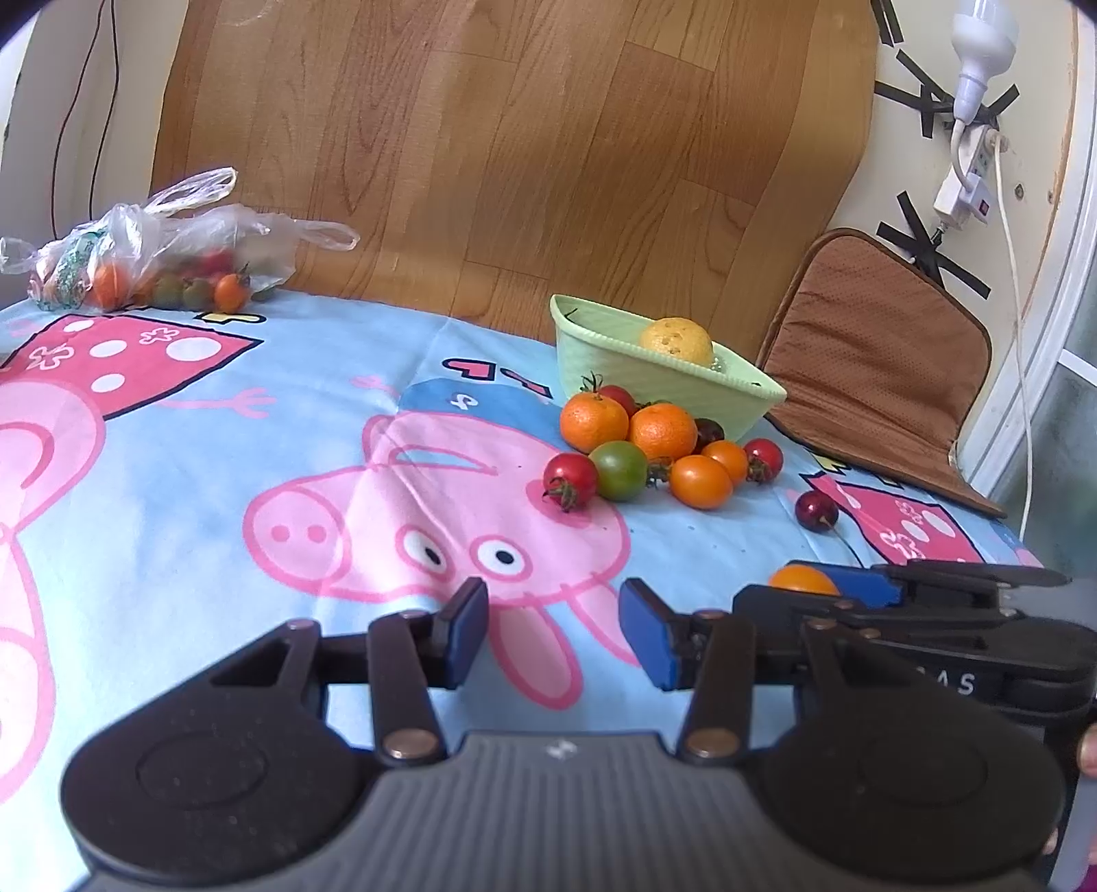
Operator: Any idea how far the brown cushion located at (882,364) is from the plastic bag located at (214,258), in cm? A rough figure will do. Say it as you would aloud.
Robot: Seventy centimetres.
Operator: From the camera's point of view, which is nearer: the brown cushion or the green tomato located at (622,462)?
Robot: The green tomato.
Operator: How far is the green tomato located at (622,462) away from the pale green bowl located at (596,335), in cm? A rough figure will do. Say it as you would aloud.
Robot: Ten centimetres.
Operator: Is the pale green bowl farther from the camera than the lemon, or is it the other way around?
Robot: The lemon.
